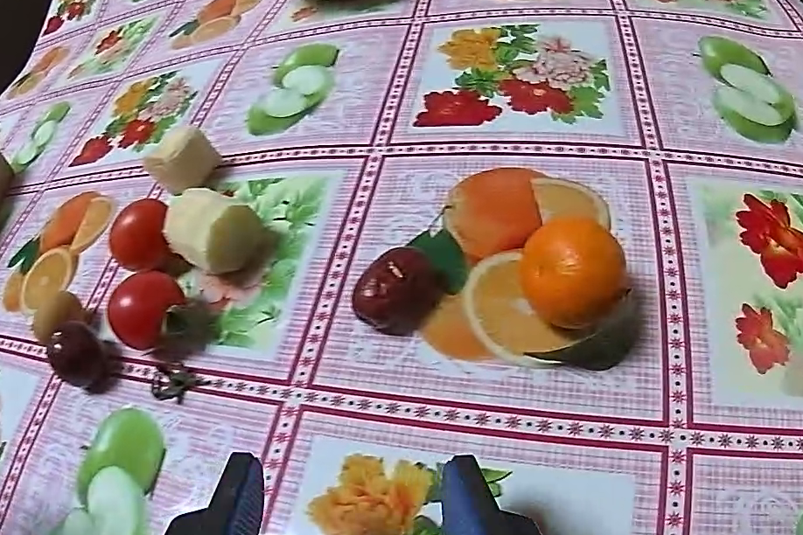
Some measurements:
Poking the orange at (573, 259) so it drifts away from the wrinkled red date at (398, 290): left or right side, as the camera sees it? left
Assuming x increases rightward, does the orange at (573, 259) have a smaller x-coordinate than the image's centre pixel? no
